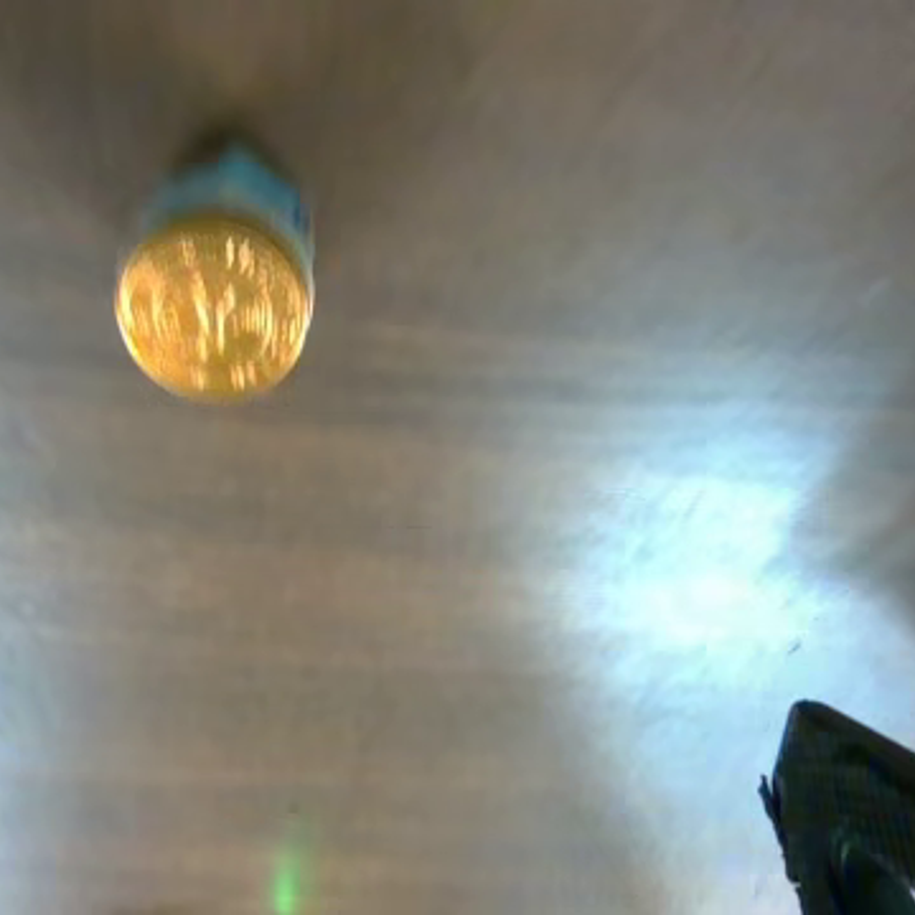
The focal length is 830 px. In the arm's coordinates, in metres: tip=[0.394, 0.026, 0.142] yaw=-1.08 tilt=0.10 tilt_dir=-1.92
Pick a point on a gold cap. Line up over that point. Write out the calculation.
Gold cap: pixel (214, 296)
Going straight down, the gripper lands at: (343, 301)
Error right in the picture ≈ -0.028 m
Error up in the picture ≈ 0.020 m
Picture right, in the arm's axes = (cos(yaw), sin(yaw)) = (cos(-1.08), sin(-1.08)) = (0.471, -0.882)
Picture up, in the arm's axes = (-sin(yaw), cos(yaw)) = (0.882, 0.471)
Move = error right × picture right + error up × picture up = -0.028 × (0.471, -0.882) + 0.020 × (0.882, 0.471) = (0.004, 0.034) m
New position = tip + move = (0.394, 0.026) + (0.004, 0.034) = (0.398, 0.060) m
Length of the move = √(0.004² + 0.034²) = 0.034 m
Lined up already (within 0.02 m)? 0.034 ≥ 0.02, so no
